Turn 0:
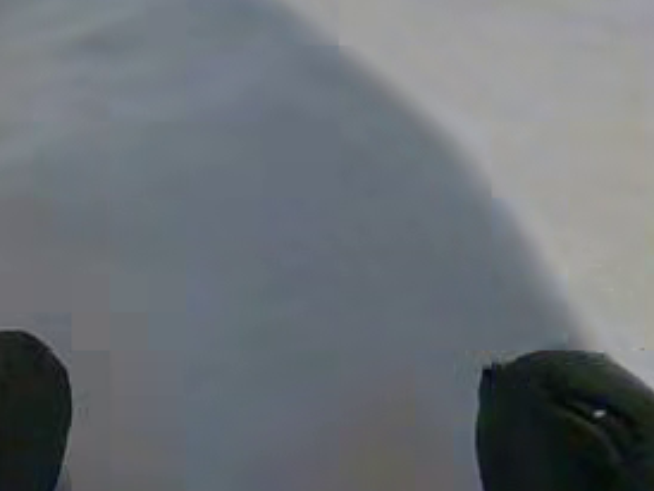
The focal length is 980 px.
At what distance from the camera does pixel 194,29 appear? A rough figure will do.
Roughly 248 mm
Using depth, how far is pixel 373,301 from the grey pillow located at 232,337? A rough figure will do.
Roughly 31 mm
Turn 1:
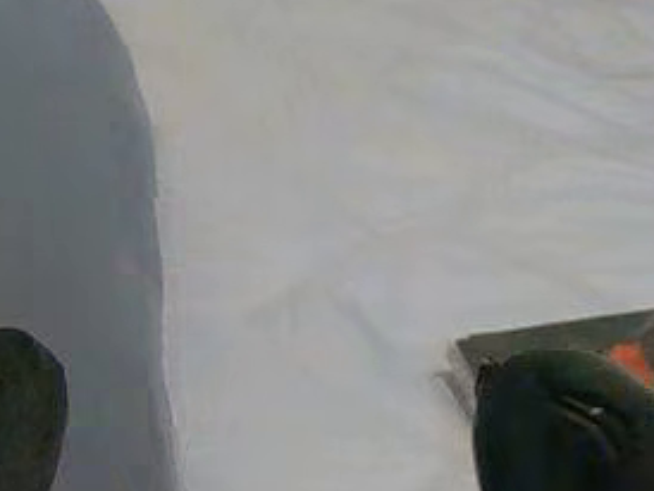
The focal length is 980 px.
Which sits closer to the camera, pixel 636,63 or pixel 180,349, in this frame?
Pixel 180,349
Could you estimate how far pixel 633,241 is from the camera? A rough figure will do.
Roughly 428 mm
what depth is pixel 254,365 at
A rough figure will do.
Roughly 332 mm
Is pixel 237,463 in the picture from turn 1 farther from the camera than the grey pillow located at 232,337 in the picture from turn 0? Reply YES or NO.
YES
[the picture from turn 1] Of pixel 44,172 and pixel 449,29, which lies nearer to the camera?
Pixel 44,172
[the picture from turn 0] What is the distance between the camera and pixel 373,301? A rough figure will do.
Roughly 165 mm
